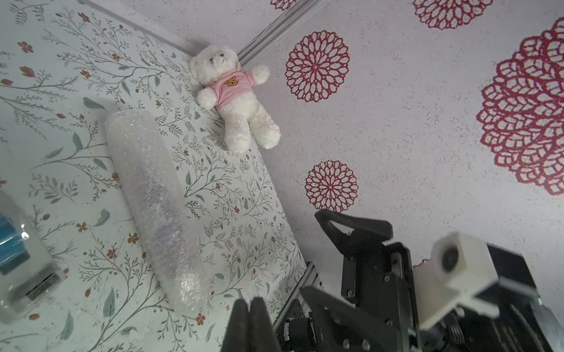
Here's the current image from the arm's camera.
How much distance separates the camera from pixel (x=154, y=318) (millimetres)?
About 296 mm
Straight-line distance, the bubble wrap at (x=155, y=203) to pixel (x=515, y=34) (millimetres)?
About 865 mm
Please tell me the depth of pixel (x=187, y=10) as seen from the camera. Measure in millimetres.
About 573 mm
